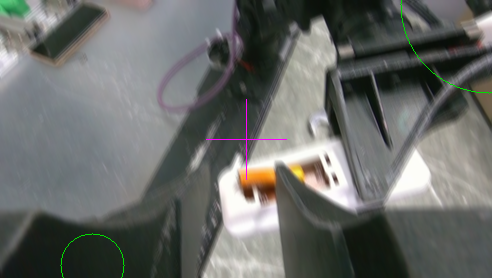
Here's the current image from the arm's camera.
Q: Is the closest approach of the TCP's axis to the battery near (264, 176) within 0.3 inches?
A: nope
